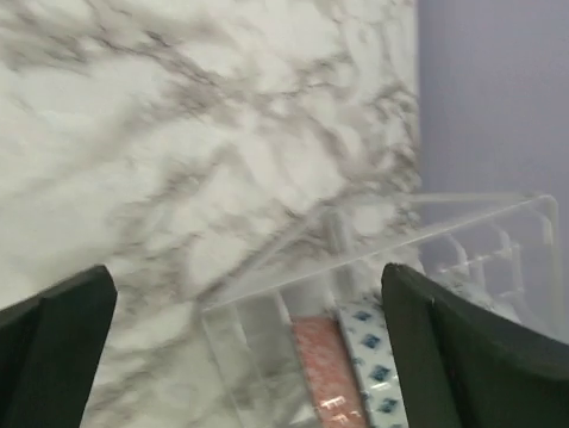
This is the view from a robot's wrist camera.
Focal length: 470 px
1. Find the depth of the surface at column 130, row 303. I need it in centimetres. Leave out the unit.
33.0
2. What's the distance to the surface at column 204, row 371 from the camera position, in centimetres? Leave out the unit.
38.4
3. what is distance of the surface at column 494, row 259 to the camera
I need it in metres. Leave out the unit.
0.672
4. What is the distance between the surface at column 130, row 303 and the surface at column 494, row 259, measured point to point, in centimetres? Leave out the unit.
53.4
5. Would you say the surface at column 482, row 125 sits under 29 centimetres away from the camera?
no
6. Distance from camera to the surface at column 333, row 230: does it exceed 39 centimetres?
yes
